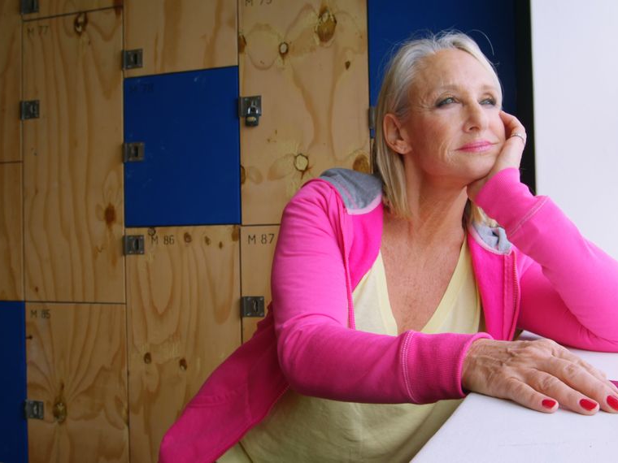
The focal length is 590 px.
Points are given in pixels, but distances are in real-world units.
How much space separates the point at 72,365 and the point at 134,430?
0.41 metres

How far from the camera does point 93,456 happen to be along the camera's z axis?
8.35 feet

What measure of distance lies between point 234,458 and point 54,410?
1.85 m

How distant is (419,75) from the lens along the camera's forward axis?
113 cm

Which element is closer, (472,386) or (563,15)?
(472,386)

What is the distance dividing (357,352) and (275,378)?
274 mm

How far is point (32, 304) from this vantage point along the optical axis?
2.66 meters

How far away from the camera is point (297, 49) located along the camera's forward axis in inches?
86.9

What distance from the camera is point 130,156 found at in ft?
8.07

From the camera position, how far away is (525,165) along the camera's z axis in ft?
5.97

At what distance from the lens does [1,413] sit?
2.72 metres

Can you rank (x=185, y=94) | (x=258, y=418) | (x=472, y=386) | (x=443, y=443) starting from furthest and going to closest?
(x=185, y=94) > (x=258, y=418) > (x=472, y=386) > (x=443, y=443)

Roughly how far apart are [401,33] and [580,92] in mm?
778

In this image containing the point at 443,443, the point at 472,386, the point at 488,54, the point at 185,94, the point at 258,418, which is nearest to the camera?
the point at 443,443

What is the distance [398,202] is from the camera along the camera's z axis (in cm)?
116

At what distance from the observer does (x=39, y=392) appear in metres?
2.65

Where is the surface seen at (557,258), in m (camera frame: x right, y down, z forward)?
(0.40, 0.04, 0.93)

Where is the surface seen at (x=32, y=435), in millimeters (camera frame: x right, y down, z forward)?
(-1216, 900, 2666)

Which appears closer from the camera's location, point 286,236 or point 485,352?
point 485,352

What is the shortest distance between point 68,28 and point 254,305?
1.45 meters

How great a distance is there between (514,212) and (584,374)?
396 millimetres

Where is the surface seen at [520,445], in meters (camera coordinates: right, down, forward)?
(0.18, 0.18, 0.50)

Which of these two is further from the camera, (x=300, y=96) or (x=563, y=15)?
(x=300, y=96)
